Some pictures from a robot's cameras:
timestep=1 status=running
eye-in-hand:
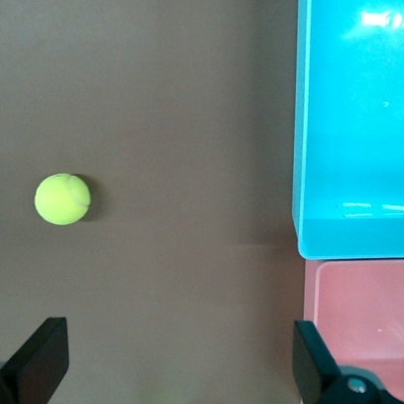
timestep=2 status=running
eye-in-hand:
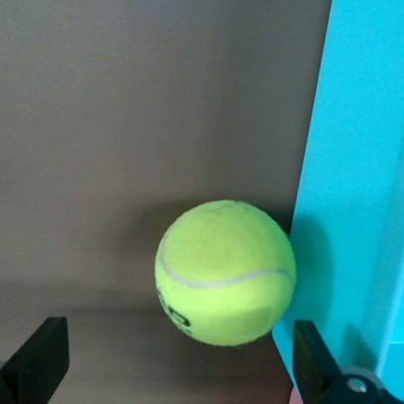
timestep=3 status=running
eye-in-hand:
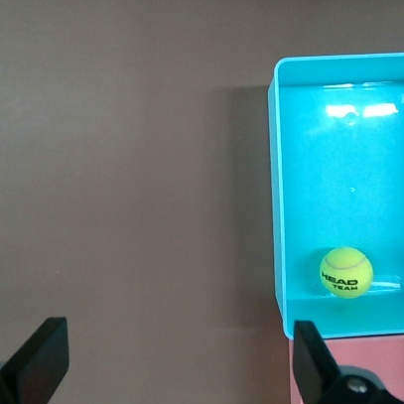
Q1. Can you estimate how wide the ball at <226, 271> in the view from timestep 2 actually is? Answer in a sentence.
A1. The span of the ball at <226, 271> in the view from timestep 2 from edge to edge is 6.5 cm.

